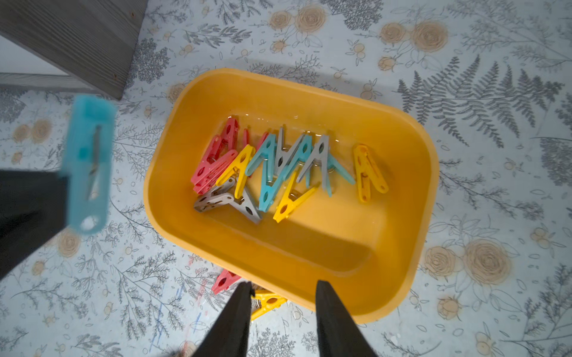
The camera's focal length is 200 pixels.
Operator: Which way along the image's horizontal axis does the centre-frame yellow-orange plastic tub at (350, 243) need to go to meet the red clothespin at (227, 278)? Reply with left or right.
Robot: left
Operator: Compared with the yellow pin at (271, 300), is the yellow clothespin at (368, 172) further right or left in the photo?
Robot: right
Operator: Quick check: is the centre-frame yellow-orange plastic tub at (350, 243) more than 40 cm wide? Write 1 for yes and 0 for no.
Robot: 0
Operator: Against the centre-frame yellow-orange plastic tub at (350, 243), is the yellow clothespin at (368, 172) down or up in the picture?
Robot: up
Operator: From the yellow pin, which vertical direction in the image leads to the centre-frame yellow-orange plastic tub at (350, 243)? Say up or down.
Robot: up
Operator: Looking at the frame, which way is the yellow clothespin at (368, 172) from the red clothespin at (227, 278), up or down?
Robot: up
